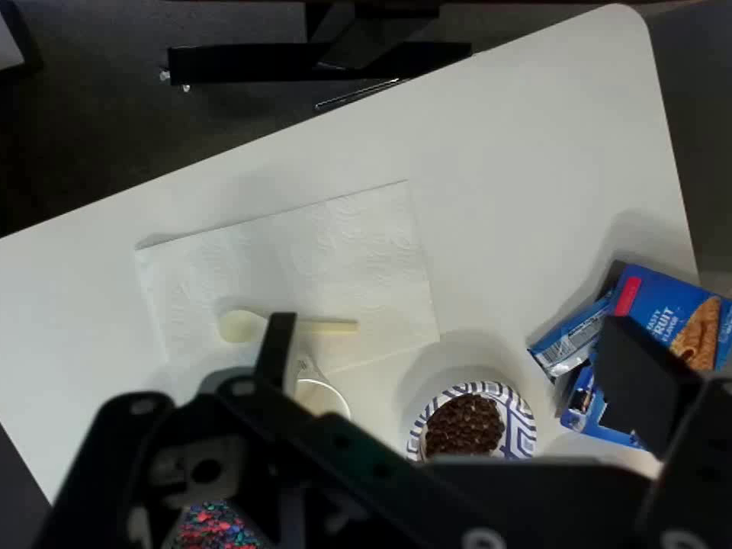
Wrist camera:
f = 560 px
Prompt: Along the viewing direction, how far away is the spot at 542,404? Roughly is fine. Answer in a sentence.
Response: It's roughly 66 cm from the lens.

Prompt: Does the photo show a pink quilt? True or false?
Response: false

